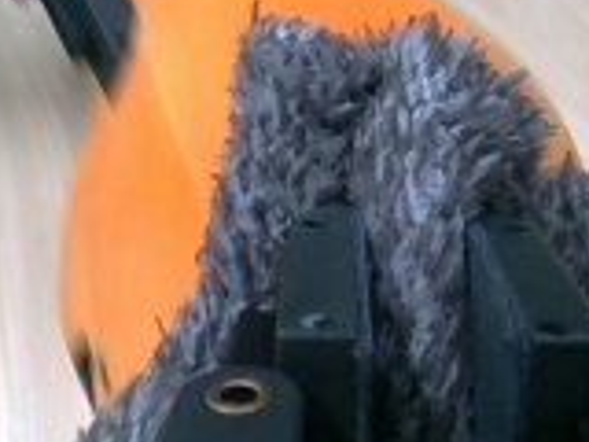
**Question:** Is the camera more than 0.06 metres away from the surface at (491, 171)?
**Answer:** Yes

